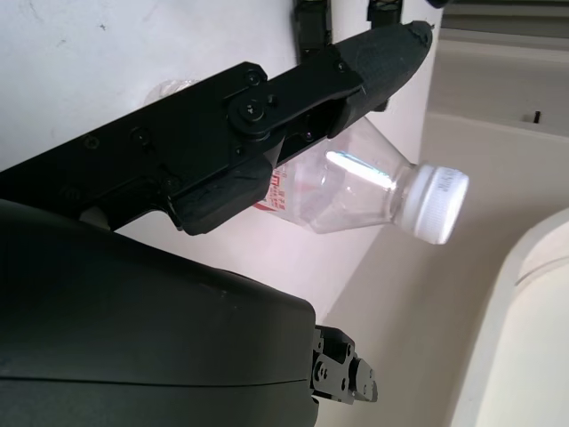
What's the distance to the surface at column 185, row 251 from the camera position, in centimetres? A rough figure will do. Just the number.
27

Which object lies further away from the lens, the surface at column 94, row 178 or the surface at column 31, row 58?
surface at column 31, row 58

What margin of depth does the surface at column 276, row 68 have over the surface at column 102, row 72, in centimetres? A rough figure will do. Just the number.
12

How far is the surface at column 276, row 68 away from the surface at column 94, row 178, in centimetres? A rough figure will do. Just the number.
25

